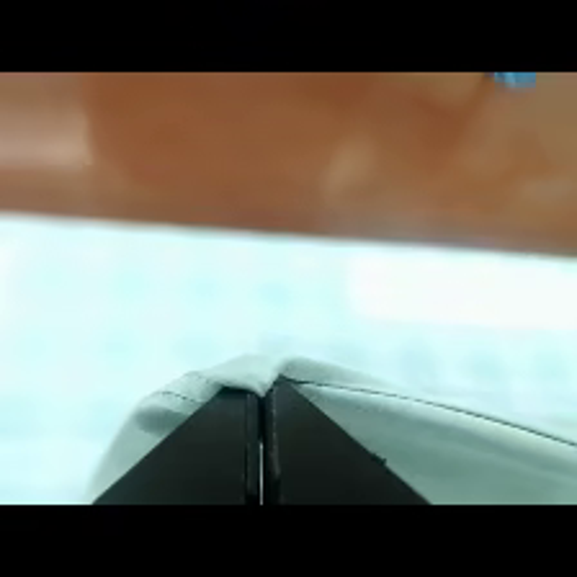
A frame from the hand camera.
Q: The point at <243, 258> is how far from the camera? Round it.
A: 68 cm
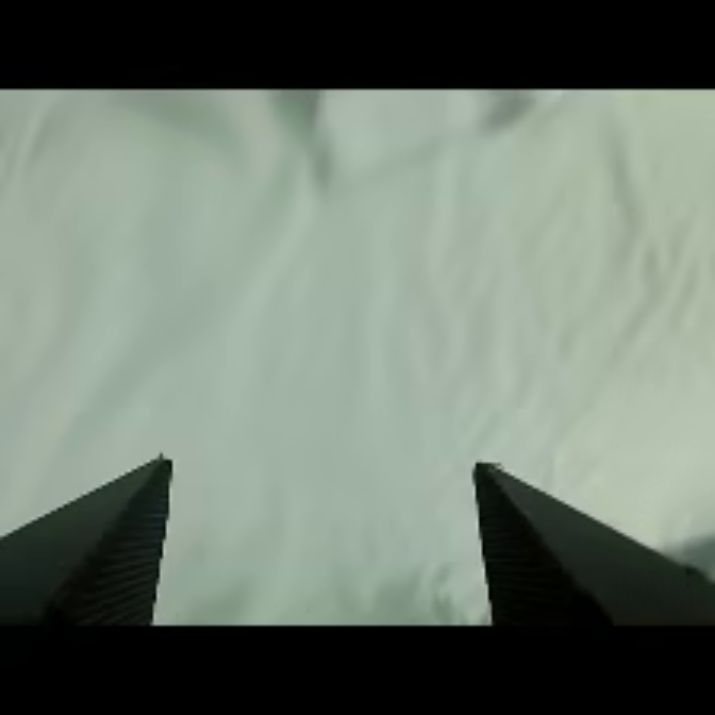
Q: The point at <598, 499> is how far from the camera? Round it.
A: 50 cm
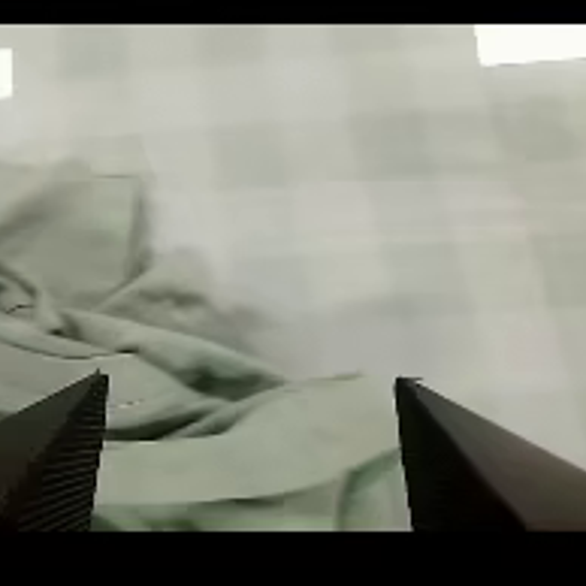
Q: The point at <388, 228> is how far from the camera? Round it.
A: 38 cm
